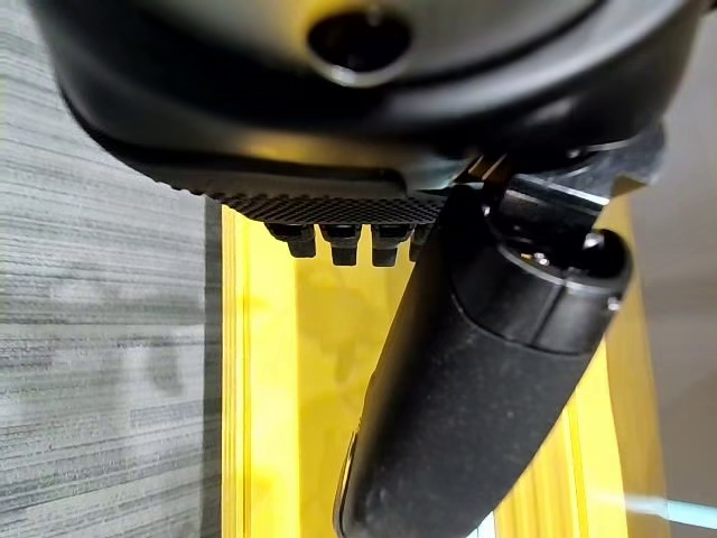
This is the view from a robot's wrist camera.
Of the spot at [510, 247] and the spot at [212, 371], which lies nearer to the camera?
the spot at [510, 247]
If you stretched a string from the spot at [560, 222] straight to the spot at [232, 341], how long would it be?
47.0 cm
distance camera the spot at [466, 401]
8.1 cm
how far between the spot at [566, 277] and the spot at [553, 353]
1.8 cm
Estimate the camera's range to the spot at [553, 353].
7.0 cm
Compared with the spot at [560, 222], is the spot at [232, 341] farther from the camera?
yes
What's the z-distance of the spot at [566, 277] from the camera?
6.2 cm
